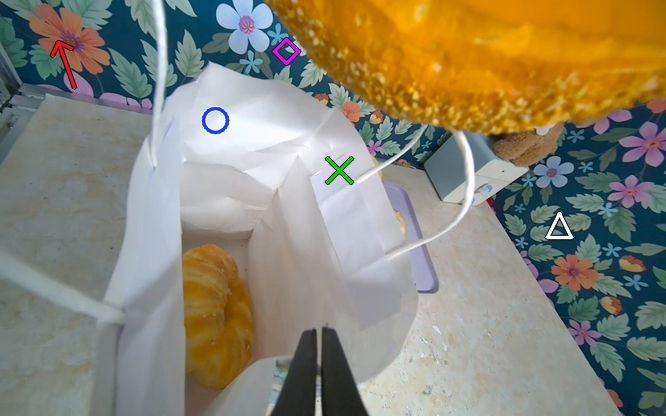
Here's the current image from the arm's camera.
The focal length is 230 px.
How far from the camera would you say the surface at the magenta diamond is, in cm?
Estimated at 42.6 centimetres.
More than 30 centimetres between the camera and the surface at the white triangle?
Yes
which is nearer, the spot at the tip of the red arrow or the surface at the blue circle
The closer one is the surface at the blue circle.
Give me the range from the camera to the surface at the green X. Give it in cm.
Depth: 18.8 centimetres.
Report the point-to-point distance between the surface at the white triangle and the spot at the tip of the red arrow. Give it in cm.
Estimated: 116.1 centimetres.
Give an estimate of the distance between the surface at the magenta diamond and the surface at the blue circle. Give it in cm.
Close to 34.3 centimetres.
